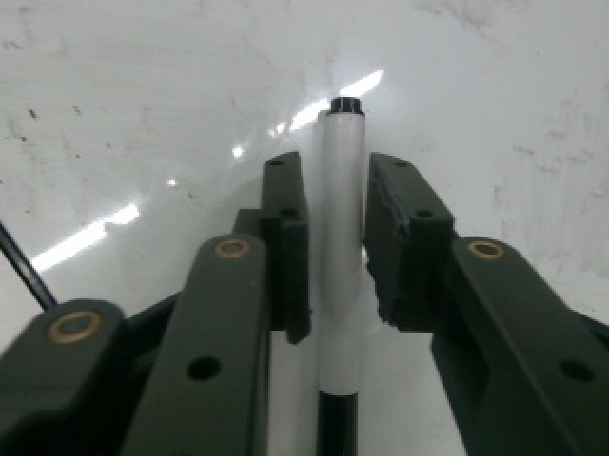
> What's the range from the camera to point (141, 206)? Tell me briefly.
Looks like 100mm.
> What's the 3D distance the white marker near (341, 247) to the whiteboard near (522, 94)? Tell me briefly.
Around 87mm.
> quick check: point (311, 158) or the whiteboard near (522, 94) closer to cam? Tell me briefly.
Point (311, 158) is nearer.
